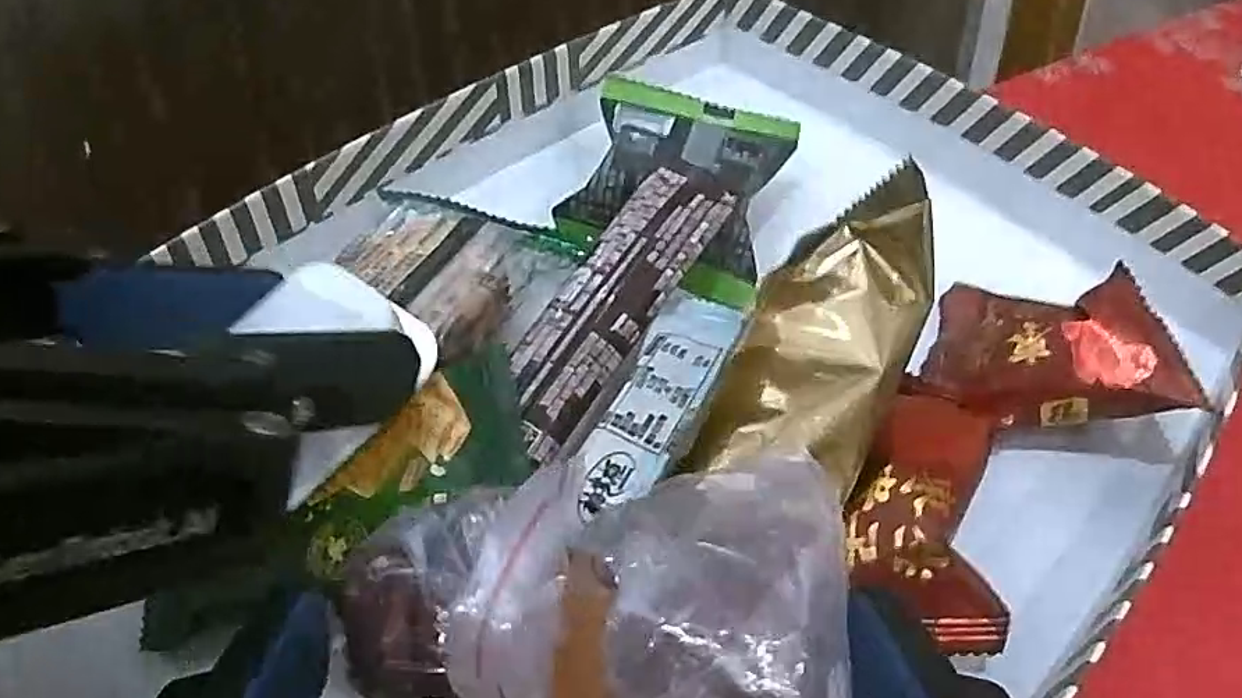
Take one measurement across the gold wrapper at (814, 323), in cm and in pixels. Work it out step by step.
True size ≈ 3.3 cm
Endpoints: (758, 298), (906, 364)
Size in pixels = √((906 - 758)² + (364 - 298)²) = 162 px
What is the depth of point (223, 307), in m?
0.177
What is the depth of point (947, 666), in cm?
8.6
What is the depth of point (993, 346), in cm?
19.3
